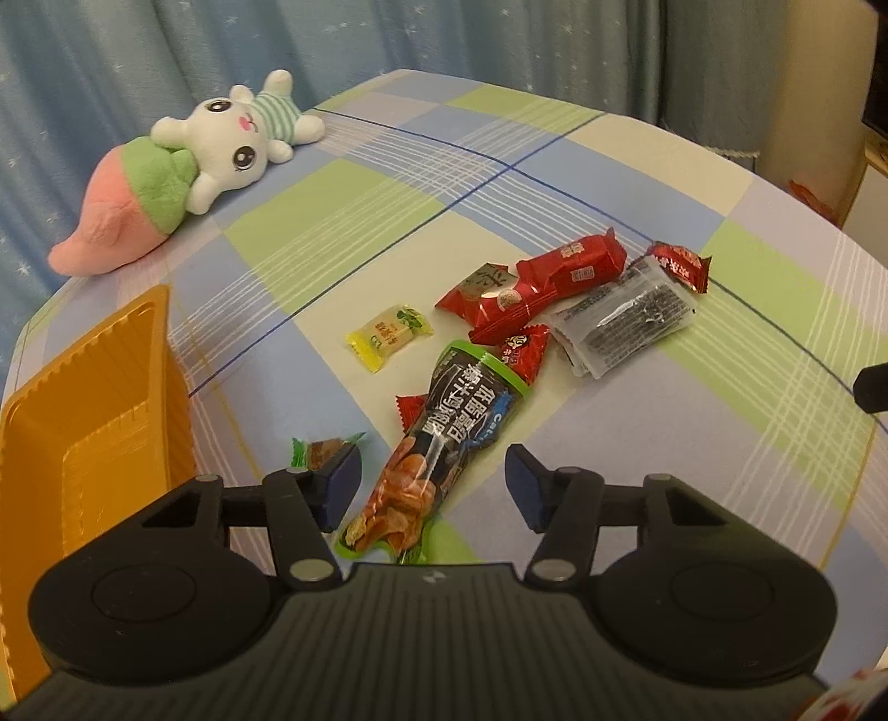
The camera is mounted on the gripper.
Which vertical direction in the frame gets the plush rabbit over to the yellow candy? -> Down
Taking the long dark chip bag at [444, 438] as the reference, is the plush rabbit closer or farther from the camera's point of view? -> Farther
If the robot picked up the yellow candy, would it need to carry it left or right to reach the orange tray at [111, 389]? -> Left
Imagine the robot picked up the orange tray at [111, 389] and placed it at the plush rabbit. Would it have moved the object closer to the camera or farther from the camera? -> Farther
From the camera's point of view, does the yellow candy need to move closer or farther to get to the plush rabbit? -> Farther
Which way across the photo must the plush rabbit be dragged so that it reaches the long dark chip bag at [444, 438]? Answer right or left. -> Right
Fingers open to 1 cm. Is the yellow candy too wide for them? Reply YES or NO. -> YES
